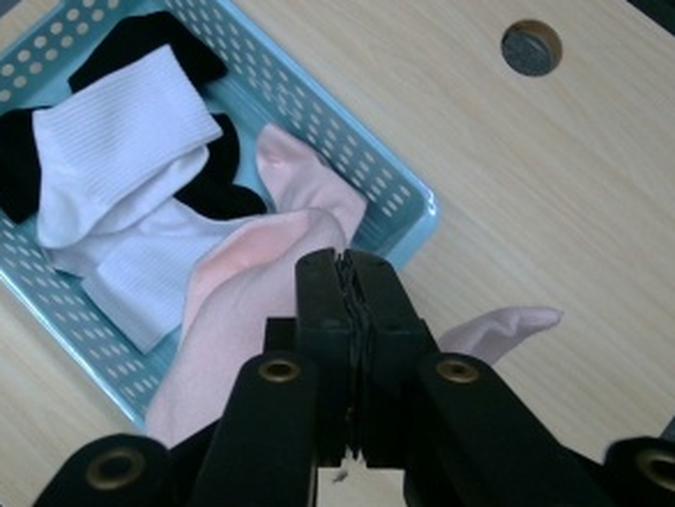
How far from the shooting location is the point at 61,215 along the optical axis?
31.1 cm

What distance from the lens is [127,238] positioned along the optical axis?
0.347 m

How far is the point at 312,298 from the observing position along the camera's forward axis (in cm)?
8.9

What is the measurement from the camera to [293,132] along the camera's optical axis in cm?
37.4

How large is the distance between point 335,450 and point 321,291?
0.090 ft

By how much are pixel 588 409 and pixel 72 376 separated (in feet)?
1.211

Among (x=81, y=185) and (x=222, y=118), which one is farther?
(x=222, y=118)

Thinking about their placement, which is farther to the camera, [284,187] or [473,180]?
[473,180]

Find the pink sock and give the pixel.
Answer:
(233, 319)

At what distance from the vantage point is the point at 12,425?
0.330 m

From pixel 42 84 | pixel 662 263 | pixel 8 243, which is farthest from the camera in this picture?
pixel 662 263

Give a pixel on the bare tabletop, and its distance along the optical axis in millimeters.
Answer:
(618, 171), 401 millimeters

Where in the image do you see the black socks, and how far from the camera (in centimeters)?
(1, 160), 34.3 centimeters

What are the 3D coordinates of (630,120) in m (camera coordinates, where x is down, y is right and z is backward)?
(-0.103, 0.226, -0.408)

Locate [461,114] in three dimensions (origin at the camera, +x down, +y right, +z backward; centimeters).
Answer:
(-10.7, 9.5, -39.6)

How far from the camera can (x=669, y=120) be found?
1.349ft

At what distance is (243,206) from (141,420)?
154mm

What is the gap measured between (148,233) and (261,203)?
8.4 cm

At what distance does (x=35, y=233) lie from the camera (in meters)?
0.347

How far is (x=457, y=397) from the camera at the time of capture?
0.066 metres

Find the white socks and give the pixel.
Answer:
(116, 157)
